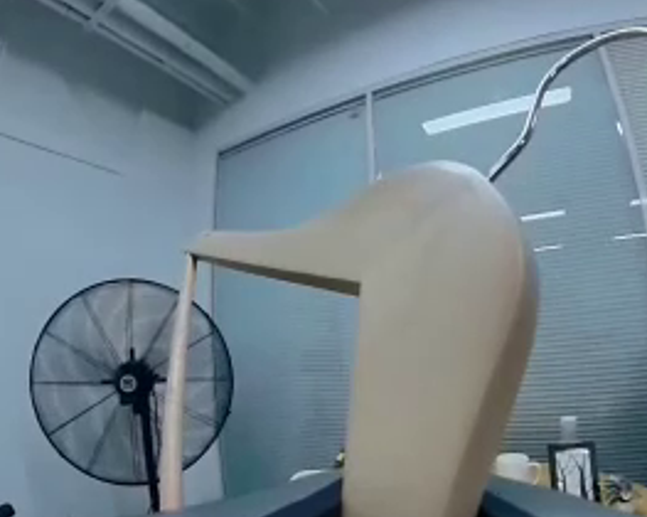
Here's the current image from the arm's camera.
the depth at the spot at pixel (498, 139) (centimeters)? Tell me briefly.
The spot at pixel (498, 139) appears at a camera distance of 132 cm.
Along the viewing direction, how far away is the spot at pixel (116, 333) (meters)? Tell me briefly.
The spot at pixel (116, 333) is at a depth of 1.34 m.
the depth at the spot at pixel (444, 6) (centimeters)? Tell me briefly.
From where the picture was taken, the spot at pixel (444, 6) is about 155 cm away.
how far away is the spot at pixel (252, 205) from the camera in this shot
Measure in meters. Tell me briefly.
The spot at pixel (252, 205) sits 2.02 m from the camera.
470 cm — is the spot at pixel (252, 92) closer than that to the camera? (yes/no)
yes
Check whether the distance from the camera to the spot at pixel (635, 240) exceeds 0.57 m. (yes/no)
yes
